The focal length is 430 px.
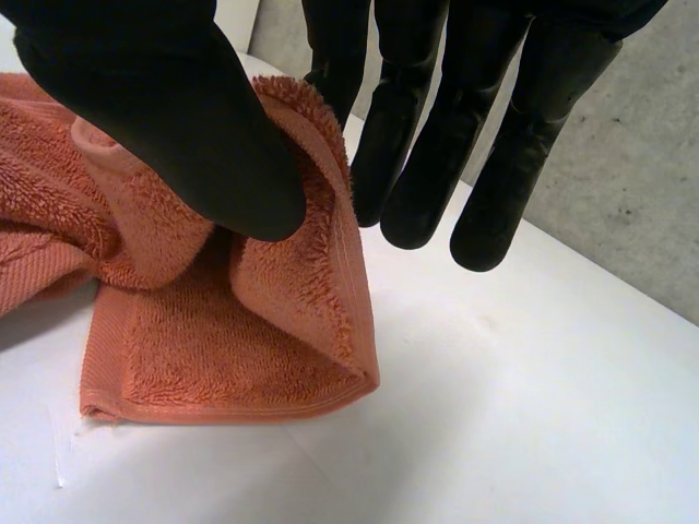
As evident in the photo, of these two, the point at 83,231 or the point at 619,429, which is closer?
the point at 83,231

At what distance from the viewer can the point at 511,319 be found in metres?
0.346

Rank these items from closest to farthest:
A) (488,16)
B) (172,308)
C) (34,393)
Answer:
(488,16) < (34,393) < (172,308)

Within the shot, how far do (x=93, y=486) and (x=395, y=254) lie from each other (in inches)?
10.35

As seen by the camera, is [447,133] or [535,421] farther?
[535,421]

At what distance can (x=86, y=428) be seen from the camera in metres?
0.154

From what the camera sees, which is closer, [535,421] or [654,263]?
[535,421]

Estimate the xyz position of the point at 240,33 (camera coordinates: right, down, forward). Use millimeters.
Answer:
(-215, -462, 876)

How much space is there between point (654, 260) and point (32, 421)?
2.102ft

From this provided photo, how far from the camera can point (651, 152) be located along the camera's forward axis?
525mm

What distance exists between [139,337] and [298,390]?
7.4cm

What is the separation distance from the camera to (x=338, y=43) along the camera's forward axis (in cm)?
13.5

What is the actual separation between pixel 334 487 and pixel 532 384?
6.67 inches

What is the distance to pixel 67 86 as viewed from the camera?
0.055 m

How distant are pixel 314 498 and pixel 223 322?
0.289 feet

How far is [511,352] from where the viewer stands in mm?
306

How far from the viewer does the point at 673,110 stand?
50.5cm

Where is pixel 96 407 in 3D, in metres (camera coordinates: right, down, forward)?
(-0.090, 0.054, 0.154)

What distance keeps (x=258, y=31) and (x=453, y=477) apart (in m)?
0.944

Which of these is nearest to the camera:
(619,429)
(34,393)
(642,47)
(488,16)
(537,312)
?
(488,16)

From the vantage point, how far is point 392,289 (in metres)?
0.314

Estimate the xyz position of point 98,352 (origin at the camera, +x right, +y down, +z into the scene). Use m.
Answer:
(-0.100, 0.038, 0.173)

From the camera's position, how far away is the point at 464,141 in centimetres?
12.6
